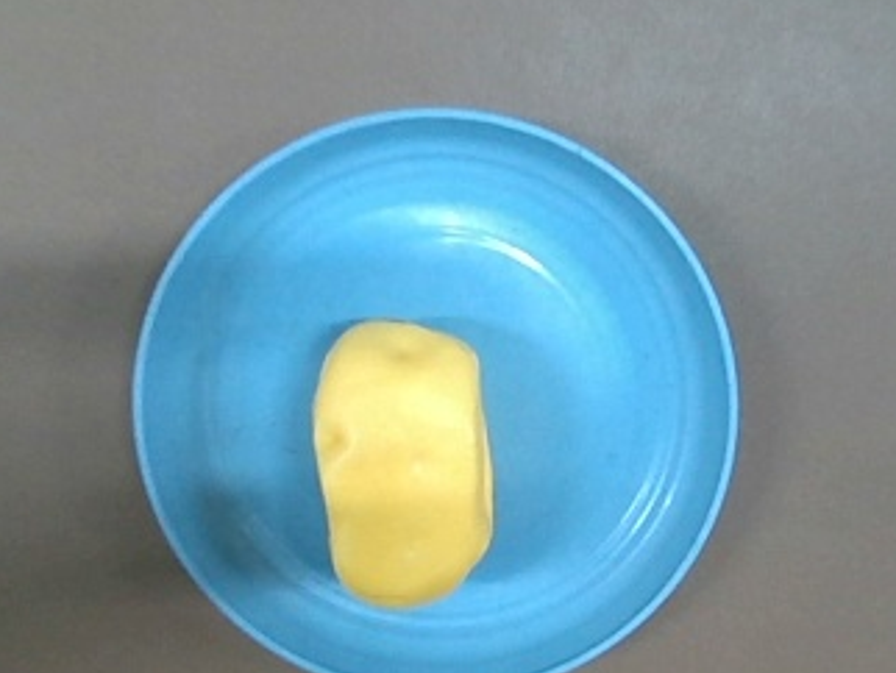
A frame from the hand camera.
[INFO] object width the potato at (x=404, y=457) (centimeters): 5
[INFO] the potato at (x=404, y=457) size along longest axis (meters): 0.09
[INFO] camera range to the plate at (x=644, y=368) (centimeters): 36
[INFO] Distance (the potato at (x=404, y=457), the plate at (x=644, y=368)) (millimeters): 89
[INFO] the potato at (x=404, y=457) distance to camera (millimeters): 326
